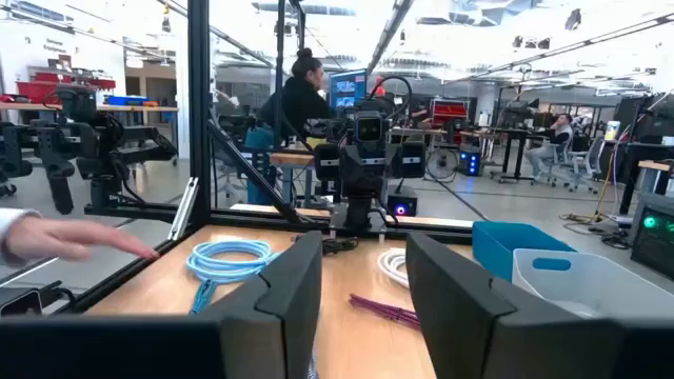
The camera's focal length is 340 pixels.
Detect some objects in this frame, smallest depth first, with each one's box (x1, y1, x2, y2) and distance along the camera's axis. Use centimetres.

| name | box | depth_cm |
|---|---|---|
| purple cable bundle | [349, 294, 420, 330] | 45.8 |
| white plastic bin | [512, 250, 674, 319] | 51.5 |
| light blue coiled cable | [186, 240, 319, 379] | 52.8 |
| blue plastic bin | [472, 221, 576, 282] | 60.4 |
| white coiled cable | [377, 248, 409, 288] | 62.1 |
| computer monitor | [613, 97, 646, 136] | 384.4 |
| white office chair | [564, 137, 603, 194] | 472.1 |
| white office chair | [531, 135, 573, 187] | 502.1 |

